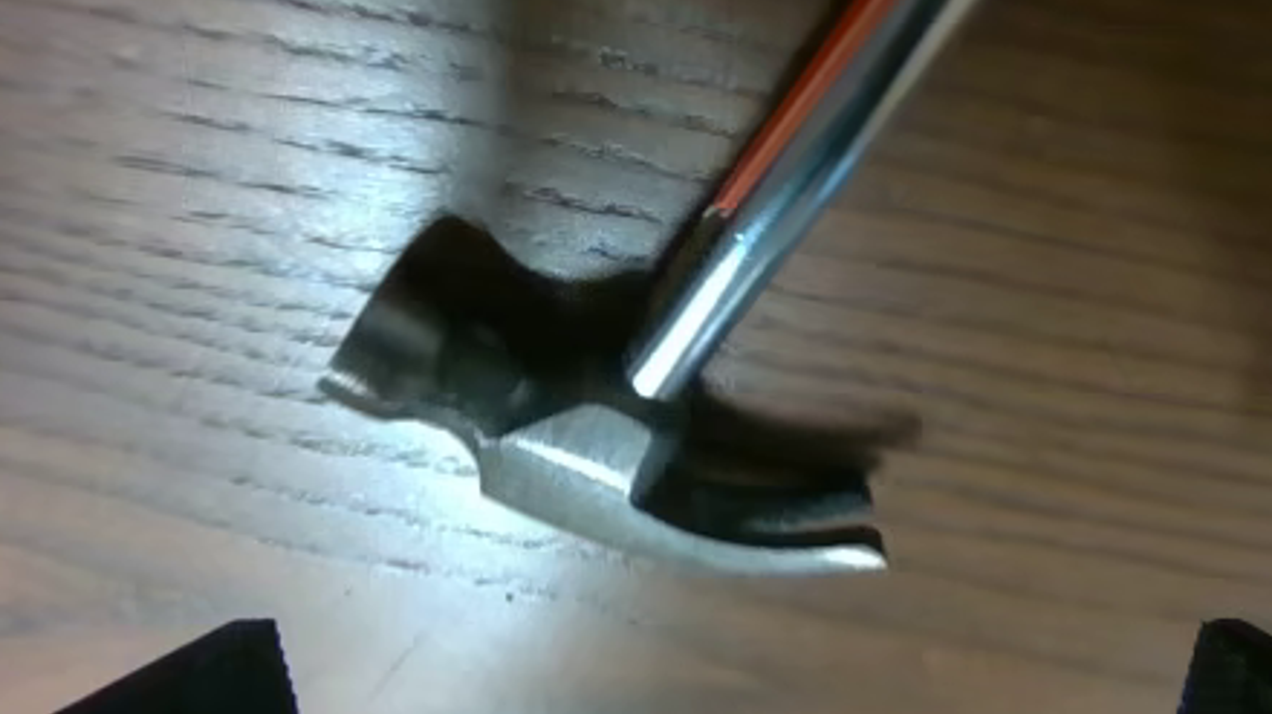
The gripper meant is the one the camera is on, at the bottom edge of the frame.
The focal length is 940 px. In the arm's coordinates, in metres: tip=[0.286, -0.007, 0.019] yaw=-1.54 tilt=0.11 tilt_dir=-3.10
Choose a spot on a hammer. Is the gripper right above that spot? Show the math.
Hammer: at (568, 420)
Going straight down, the gripper lands at: (728, 533)
Gap right in the picture ≈ -0.018 m
Gap up in the picture ≈ 0.019 m
Picture right, in the arm's axes = (cos(yaw), sin(yaw)) = (cos(-1.54), sin(-1.54)) = (0.031, -1.000)
Picture up, in the arm's axes = (-sin(yaw), cos(yaw)) = (1.000, 0.031)
Move = gap right · picture right + gap up · picture up = -0.018 · (0.031, -1.000) + 0.019 · (1.000, 0.031) = (0.018, 0.019) m
Goal = tip + move = (0.286, -0.007) + (0.018, 0.019) = (0.304, 0.012) m
Length of the move = √(0.018² + 0.019²) = 0.026 m
Lined up (within 0.02 m)? 0.026 ≥ 0.02, so no
